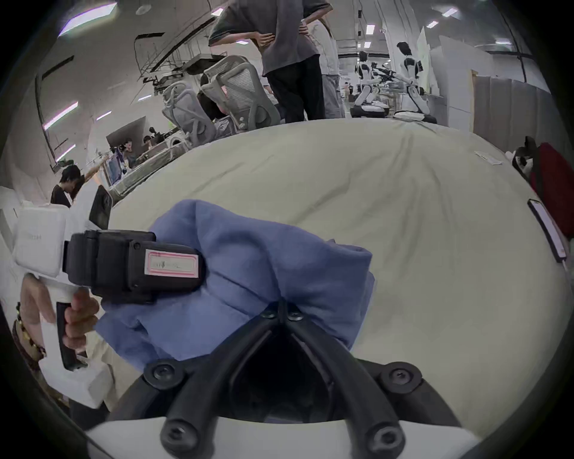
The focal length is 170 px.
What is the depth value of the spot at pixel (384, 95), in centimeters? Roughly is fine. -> Approximately 242 cm.
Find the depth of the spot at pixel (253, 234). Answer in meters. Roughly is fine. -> Approximately 0.11 m.
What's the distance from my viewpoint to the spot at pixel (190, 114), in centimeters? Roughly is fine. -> Approximately 115 cm.
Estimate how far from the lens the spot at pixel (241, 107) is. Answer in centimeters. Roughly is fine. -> Approximately 101 cm.
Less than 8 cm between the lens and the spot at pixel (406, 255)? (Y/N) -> N.
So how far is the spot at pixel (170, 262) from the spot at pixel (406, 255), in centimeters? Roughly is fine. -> Approximately 20 cm.
